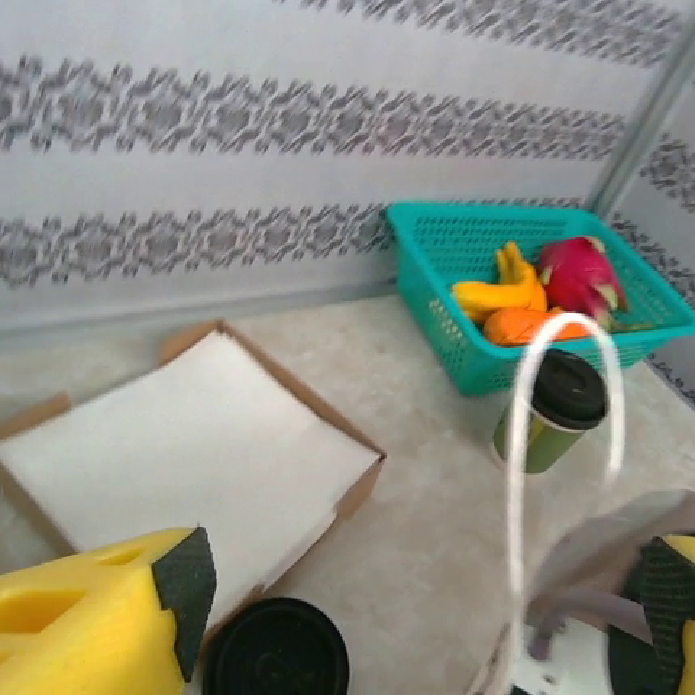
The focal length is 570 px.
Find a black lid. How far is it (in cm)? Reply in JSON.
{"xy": [281, 647], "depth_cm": 37.6}
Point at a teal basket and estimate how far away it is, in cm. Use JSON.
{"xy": [449, 242], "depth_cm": 74.5}
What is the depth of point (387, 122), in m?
0.599
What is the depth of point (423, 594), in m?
0.459
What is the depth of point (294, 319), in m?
0.644
